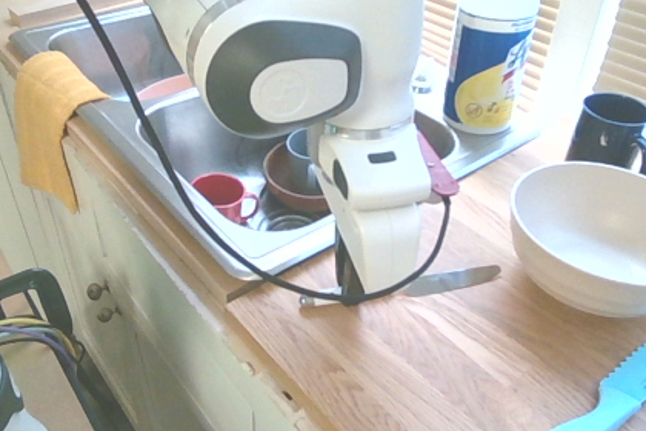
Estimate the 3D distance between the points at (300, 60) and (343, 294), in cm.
28.5
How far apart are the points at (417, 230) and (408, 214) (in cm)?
1.4
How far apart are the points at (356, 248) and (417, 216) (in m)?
0.064
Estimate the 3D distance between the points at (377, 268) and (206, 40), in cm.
21.2
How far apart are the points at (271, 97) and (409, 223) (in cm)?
14.7
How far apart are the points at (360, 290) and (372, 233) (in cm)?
15.4
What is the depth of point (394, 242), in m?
0.459
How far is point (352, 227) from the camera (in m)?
0.501
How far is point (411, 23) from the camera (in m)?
0.427
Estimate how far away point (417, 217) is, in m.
0.459
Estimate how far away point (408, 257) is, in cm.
46.8
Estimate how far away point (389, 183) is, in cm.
44.6
